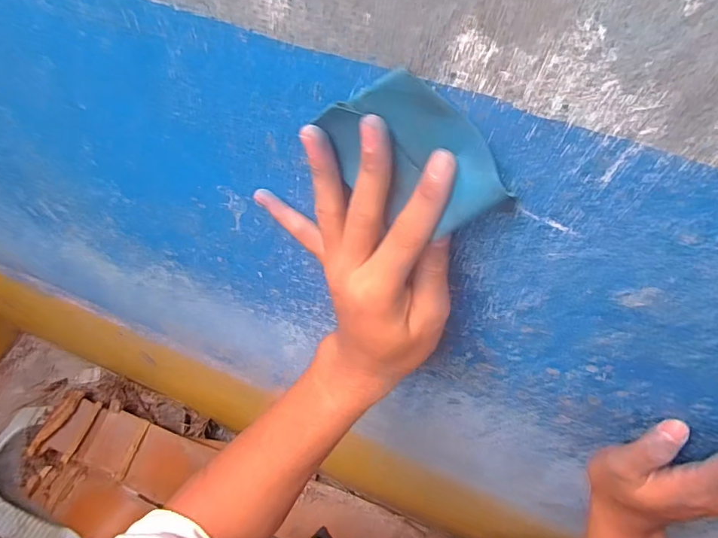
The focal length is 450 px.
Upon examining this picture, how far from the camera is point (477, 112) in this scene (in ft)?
0.623

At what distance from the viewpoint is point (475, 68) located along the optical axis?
0.175 metres

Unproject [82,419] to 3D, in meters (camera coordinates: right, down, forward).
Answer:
(-0.809, 0.440, 1.285)

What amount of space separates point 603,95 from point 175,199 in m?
0.300

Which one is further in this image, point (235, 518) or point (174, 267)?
point (174, 267)

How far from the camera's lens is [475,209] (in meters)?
0.210

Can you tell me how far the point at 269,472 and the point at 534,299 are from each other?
216 millimetres

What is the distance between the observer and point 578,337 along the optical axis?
11.55 inches

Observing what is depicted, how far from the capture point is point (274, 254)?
36.0cm

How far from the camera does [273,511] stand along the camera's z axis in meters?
0.339

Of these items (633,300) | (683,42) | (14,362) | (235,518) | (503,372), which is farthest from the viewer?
(14,362)

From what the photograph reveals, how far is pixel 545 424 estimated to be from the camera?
1.377ft

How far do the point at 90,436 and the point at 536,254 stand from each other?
1.426 m

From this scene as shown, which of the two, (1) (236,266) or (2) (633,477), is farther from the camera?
(1) (236,266)

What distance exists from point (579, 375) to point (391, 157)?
0.723ft

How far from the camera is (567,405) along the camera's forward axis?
0.376 metres

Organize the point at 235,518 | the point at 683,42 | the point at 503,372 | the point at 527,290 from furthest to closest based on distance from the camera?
1. the point at 503,372
2. the point at 235,518
3. the point at 527,290
4. the point at 683,42

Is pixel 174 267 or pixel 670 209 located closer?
pixel 670 209

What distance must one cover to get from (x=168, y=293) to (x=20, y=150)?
0.220 meters

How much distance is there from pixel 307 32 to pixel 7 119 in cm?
30.3

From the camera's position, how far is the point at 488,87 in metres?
0.179

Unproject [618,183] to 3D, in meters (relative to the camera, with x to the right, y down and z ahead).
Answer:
(0.107, -0.036, 0.192)

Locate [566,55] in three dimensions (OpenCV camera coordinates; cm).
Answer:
(7.1, -7.4, 15.9)
